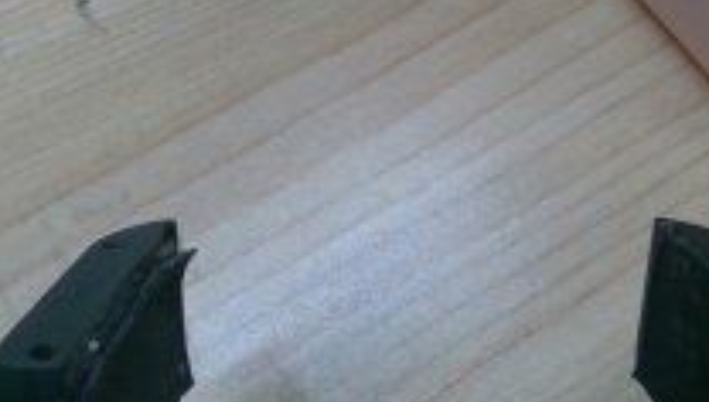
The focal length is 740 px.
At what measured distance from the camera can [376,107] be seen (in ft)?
0.529

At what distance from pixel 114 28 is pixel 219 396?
87 mm

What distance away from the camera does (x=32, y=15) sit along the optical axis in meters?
0.169

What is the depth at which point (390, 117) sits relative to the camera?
16.0 cm

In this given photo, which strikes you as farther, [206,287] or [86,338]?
[206,287]

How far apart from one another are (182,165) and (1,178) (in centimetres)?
3.8

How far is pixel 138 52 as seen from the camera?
16.5 centimetres

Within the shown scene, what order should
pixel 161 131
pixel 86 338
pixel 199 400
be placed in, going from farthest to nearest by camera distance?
pixel 161 131, pixel 199 400, pixel 86 338

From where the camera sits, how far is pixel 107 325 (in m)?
0.075

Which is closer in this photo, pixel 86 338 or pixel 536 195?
pixel 86 338

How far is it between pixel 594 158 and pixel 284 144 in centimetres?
6.6

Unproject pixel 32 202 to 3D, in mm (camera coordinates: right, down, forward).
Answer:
(-67, 0, 152)

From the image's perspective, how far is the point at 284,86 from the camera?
163mm

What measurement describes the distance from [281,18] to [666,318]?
109 mm

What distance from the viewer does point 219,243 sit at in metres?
0.149

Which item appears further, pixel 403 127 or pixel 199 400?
pixel 403 127

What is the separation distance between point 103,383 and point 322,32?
0.369 ft

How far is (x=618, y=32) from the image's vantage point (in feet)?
0.555

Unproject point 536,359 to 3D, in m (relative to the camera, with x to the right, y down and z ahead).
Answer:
(0.035, 0.030, 0.142)

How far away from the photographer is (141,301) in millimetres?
83

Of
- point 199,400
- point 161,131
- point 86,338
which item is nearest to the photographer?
point 86,338

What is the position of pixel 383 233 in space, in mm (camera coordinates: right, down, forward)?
(6, 7, 151)

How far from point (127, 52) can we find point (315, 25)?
42 mm
